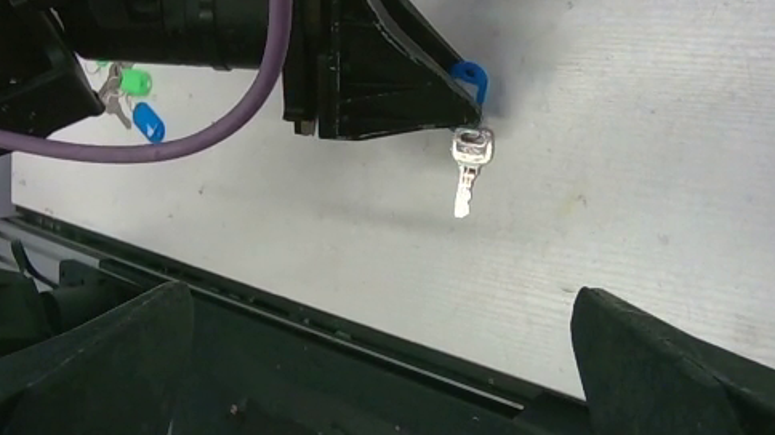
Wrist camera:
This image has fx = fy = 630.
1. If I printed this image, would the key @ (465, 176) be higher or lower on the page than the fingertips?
higher
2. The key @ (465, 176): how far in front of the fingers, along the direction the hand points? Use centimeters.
17
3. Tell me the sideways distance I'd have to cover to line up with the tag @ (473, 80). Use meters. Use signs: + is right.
+0.05
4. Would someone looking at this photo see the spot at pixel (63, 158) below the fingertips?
nope
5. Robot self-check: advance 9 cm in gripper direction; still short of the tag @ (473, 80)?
yep
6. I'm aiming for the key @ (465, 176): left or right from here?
right
